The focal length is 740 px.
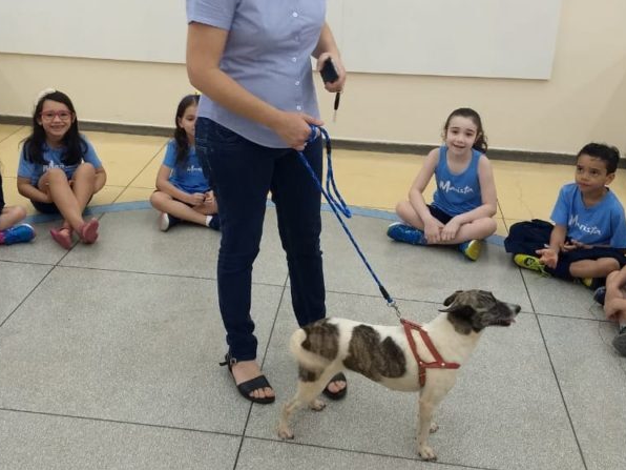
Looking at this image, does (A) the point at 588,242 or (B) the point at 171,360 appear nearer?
(B) the point at 171,360

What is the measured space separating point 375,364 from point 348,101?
304cm

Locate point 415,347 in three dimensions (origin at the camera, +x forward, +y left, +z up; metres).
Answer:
(2.04, -0.27, -0.30)

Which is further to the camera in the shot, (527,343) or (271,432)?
(527,343)

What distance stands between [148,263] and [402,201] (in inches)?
53.1

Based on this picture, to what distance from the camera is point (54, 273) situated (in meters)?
3.08

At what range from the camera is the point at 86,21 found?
4.73 m

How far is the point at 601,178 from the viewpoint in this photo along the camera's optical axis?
3174 mm

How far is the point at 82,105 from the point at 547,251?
3.28 metres

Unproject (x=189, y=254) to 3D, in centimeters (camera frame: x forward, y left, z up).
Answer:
(332, 56, -9)

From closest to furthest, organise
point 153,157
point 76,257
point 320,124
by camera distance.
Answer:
1. point 320,124
2. point 76,257
3. point 153,157

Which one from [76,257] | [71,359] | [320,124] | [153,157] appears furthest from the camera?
[153,157]

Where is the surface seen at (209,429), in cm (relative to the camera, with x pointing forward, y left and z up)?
(223, 31, -58)

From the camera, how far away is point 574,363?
269 centimetres

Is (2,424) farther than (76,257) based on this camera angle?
No

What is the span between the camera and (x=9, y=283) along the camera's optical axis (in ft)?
9.77

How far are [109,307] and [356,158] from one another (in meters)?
2.40

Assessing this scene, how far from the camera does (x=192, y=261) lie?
3264 millimetres

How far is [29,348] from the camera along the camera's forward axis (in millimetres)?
2551

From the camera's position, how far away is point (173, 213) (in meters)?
3.56

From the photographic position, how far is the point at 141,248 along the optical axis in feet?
11.0

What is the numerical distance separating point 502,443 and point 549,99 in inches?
118

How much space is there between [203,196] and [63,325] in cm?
111
